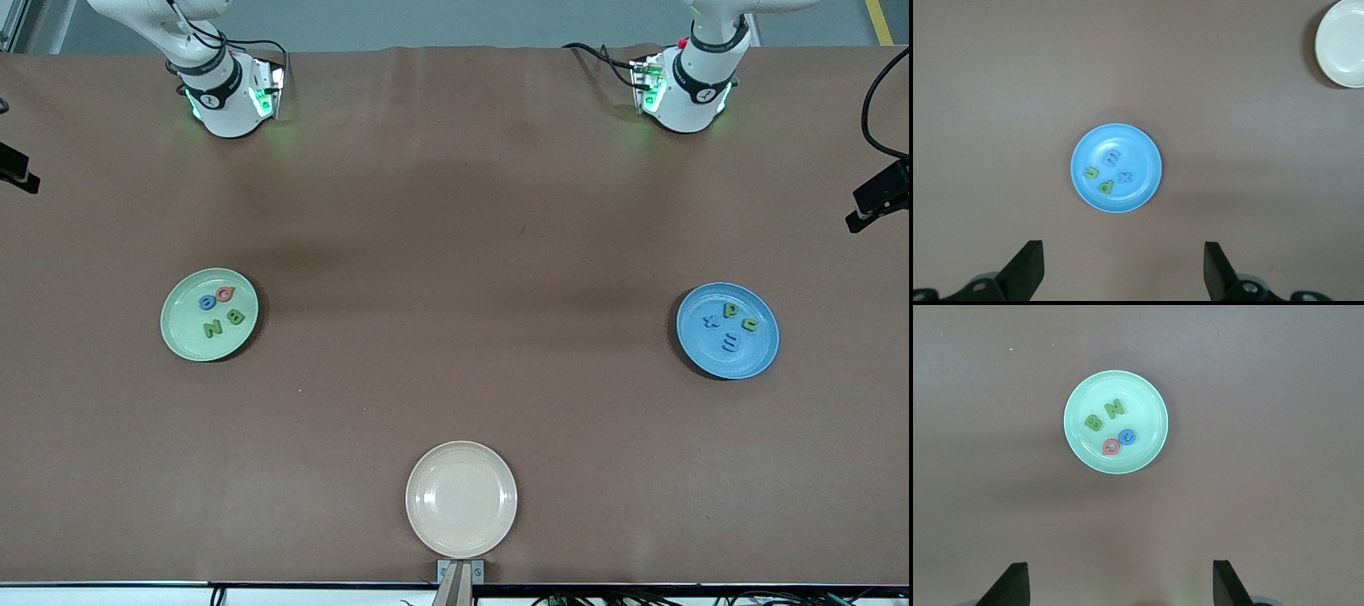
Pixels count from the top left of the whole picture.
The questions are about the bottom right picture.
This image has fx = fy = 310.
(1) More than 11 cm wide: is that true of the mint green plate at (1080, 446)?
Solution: yes
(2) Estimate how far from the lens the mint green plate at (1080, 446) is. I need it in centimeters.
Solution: approx. 61.3 cm
